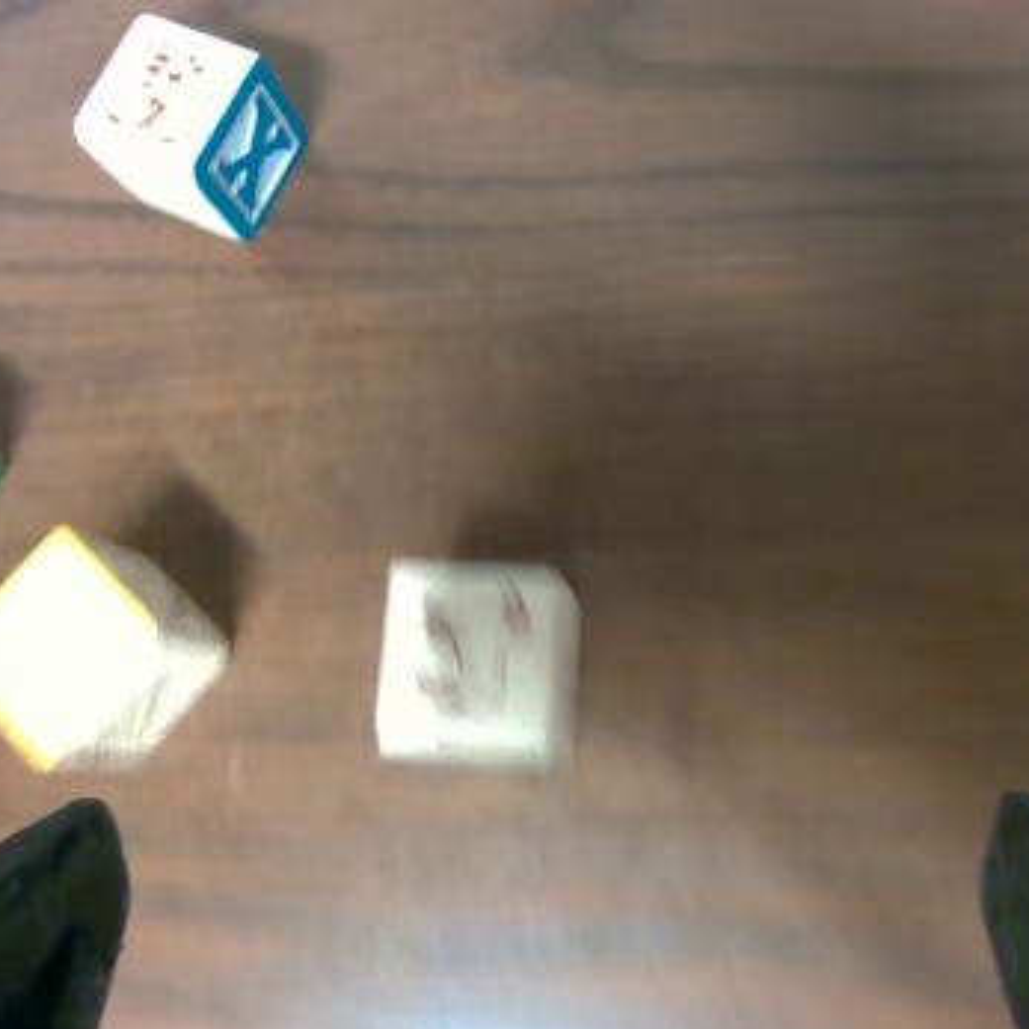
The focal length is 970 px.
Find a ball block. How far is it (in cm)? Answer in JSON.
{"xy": [475, 695], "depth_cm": 15.9}
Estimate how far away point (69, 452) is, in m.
0.215
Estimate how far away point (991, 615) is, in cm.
18.1
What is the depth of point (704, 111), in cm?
21.1
